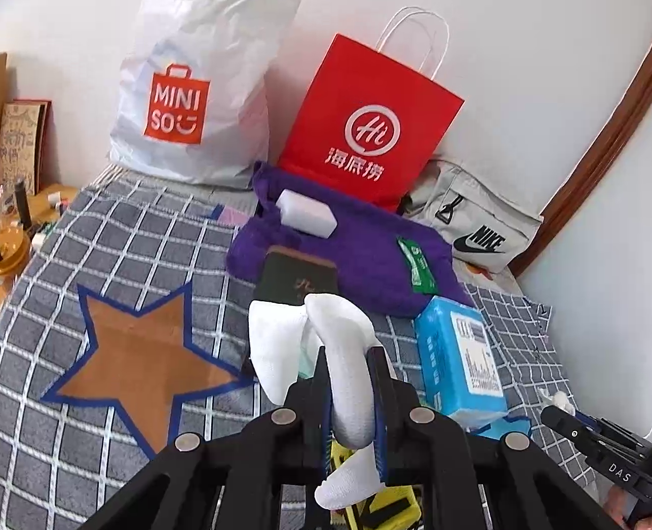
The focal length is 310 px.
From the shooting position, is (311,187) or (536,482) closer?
(536,482)

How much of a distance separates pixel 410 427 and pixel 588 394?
788 millimetres

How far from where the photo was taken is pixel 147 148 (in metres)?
0.361

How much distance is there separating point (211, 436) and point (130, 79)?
43.1cm

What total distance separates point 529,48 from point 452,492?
2.415 ft

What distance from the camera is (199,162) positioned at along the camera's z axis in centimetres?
38.6

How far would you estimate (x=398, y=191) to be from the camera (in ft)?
1.726

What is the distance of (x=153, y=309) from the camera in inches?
10.69

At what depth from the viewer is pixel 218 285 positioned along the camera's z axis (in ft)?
1.060

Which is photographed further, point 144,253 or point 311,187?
point 311,187

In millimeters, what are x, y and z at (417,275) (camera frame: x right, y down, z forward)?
(147, 16, 489)

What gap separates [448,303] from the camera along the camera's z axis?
380mm

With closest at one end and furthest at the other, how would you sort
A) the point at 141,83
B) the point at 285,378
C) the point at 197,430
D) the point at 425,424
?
the point at 425,424 → the point at 285,378 → the point at 197,430 → the point at 141,83

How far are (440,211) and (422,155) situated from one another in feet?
0.417

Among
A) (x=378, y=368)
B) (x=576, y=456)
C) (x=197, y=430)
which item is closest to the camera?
(x=378, y=368)

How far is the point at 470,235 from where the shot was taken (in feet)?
1.861

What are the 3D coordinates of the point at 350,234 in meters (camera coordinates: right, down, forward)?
(0.039, -0.050, 0.498)

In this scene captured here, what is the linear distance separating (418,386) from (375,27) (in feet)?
1.851

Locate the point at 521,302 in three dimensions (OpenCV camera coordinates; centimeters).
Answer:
(44.4, 8.3, 60.9)

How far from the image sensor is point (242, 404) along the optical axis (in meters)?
0.249

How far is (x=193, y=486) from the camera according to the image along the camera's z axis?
0.175ft

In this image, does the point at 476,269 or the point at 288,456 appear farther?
the point at 476,269

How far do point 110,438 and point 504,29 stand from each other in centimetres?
82.1
